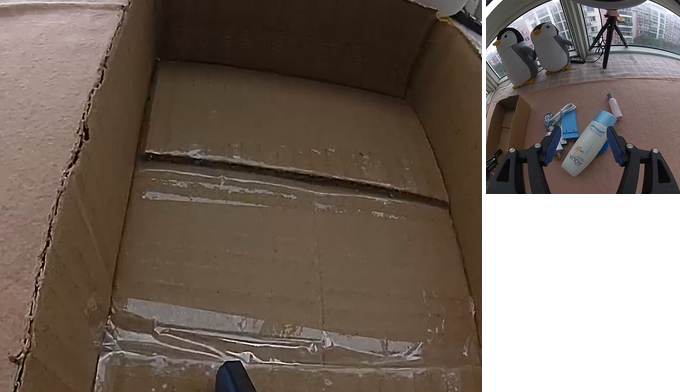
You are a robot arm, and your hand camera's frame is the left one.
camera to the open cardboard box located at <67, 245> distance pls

Roughly 9.3 centimeters.

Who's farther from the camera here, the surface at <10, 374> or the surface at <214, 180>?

I'd go with the surface at <214, 180>.

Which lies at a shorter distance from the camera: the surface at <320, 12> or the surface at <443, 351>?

The surface at <443, 351>, I think.

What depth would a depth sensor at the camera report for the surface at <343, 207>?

About 18.4 centimeters from the camera.

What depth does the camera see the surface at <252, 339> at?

It's roughly 13.9 centimeters from the lens.

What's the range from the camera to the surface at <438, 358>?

About 14.8 centimeters.

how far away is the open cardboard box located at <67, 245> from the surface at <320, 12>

Best guess: 18.5 centimeters.

